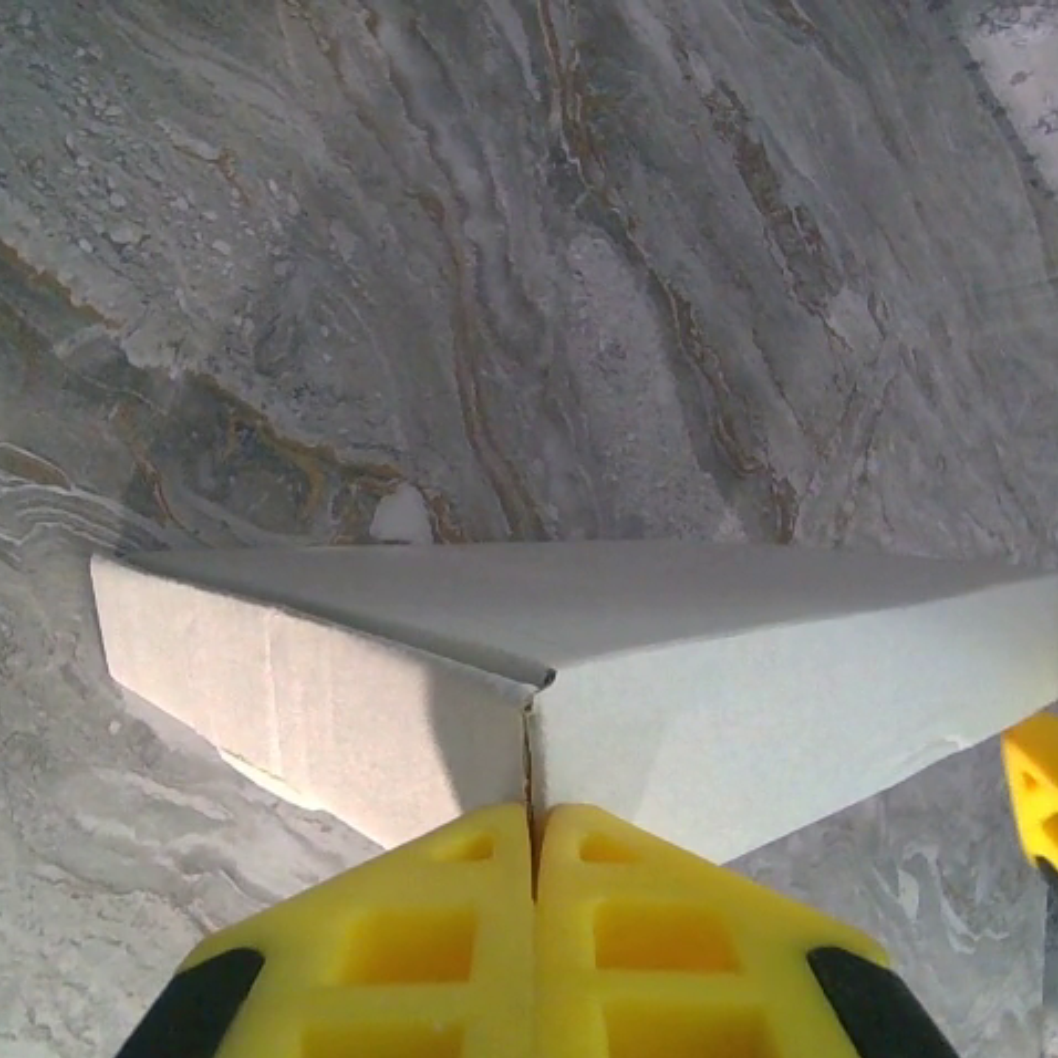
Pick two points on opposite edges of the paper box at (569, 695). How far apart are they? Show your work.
True size ~ 20.3 cm
Edges: (115, 678), (1029, 714)
Apparent size = sqrt((1029 - 115)**2 + (714 - 678)**2) = 915 px
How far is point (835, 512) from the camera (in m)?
0.41
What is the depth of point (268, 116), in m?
0.22
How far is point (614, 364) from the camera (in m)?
0.30
